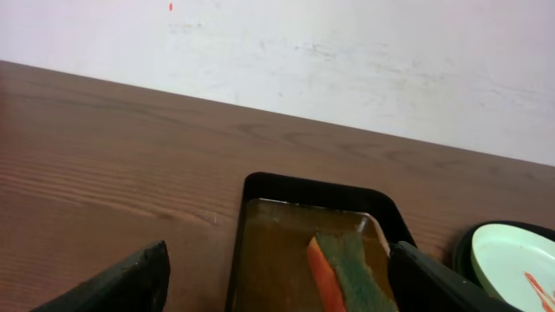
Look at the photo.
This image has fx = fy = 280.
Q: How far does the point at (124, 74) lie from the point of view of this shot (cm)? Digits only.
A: 55.0
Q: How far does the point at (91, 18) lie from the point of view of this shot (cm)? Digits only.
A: 49.7
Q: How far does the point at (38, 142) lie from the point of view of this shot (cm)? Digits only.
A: 36.7
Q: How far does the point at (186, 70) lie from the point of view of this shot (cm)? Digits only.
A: 54.8
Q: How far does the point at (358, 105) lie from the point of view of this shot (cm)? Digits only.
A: 59.7
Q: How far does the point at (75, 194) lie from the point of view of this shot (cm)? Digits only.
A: 30.6
